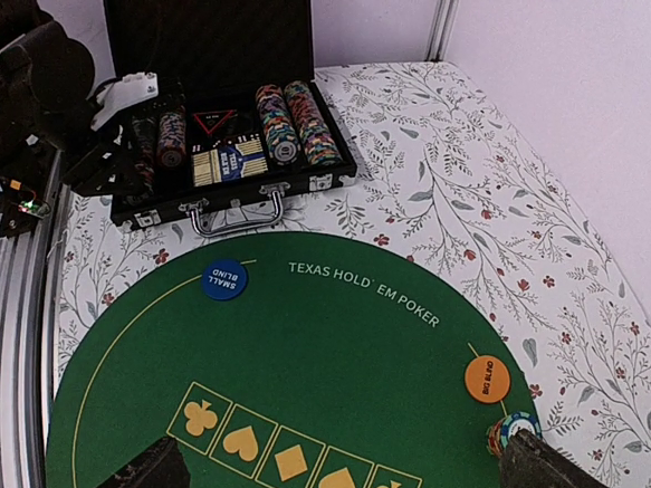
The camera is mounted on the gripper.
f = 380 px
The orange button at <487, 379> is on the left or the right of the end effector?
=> right
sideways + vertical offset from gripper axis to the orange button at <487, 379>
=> 144 millimeters to the right / 157 millimeters down
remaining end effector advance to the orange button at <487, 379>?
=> 198 millimeters
